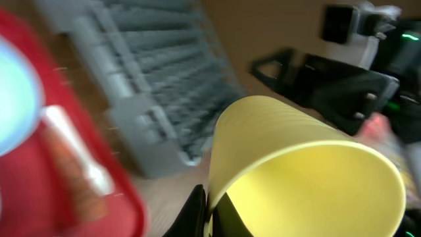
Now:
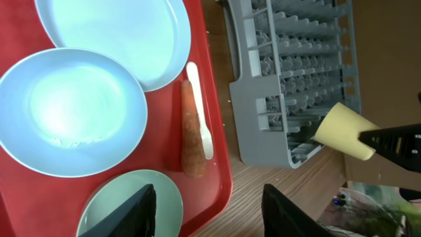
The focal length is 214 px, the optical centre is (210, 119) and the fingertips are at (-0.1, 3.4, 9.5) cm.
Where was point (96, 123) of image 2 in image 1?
out of view
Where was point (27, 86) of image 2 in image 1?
out of view
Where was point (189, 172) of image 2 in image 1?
[86, 219]
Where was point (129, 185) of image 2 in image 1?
out of view
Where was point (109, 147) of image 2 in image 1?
out of view
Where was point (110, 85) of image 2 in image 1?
out of view
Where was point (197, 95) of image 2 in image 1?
[72, 135]
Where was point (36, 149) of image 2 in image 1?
out of view
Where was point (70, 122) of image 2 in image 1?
out of view
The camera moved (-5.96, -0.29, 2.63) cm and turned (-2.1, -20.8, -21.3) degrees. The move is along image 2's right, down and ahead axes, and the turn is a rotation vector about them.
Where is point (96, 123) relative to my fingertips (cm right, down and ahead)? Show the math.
In image 1: out of view, so can't triangulate
Depth by eye: about 24.1 cm
Right of the camera: about -13.0 cm
Down from the camera: about 0.5 cm
From the fingertips = (right, down, depth) - fingertips = (-13.0, 0.5, 24.1) - (-0.1, 3.4, 9.5) = (-12.9, -2.9, 14.6) cm
Between the fingers? no
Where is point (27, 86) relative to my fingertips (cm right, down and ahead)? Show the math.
In image 1: out of view, so can't triangulate
Depth by eye: about 19.0 cm
Right of the camera: about -16.4 cm
Down from the camera: about -2.9 cm
From the fingertips = (right, down, depth) - fingertips = (-16.4, -2.9, 19.0) - (-0.1, 3.4, 9.5) = (-16.3, -6.3, 9.5) cm
Between the fingers? no
